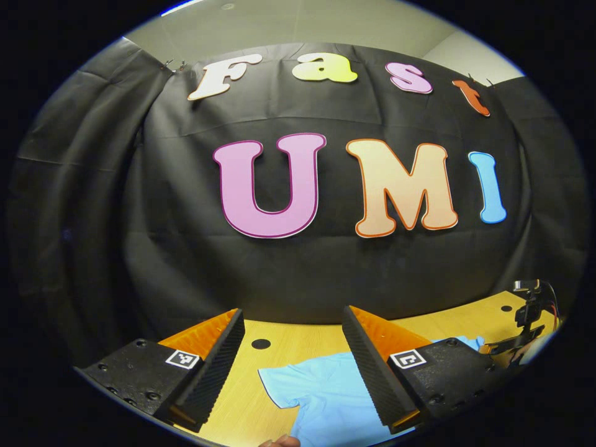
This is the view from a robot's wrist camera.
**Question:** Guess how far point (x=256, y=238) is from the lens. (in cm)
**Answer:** The estimated depth of point (x=256, y=238) from the camera is 51.3 cm.

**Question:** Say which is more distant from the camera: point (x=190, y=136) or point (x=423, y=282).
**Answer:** Out of point (x=190, y=136) and point (x=423, y=282), the one further from the camera is point (x=190, y=136).

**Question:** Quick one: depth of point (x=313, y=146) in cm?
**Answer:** Looking through the camera, point (x=313, y=146) is about 48.8 cm away.

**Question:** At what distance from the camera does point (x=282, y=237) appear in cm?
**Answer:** Along the camera's viewing axis, point (x=282, y=237) is 50.5 cm out.

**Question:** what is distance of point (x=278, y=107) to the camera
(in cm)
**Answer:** Seen from the camera, point (x=278, y=107) lies at a depth of 53.5 cm.

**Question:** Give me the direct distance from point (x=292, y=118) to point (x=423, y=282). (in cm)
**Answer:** The Euclidean distance from point (x=292, y=118) to point (x=423, y=282) measures 67.0 cm.

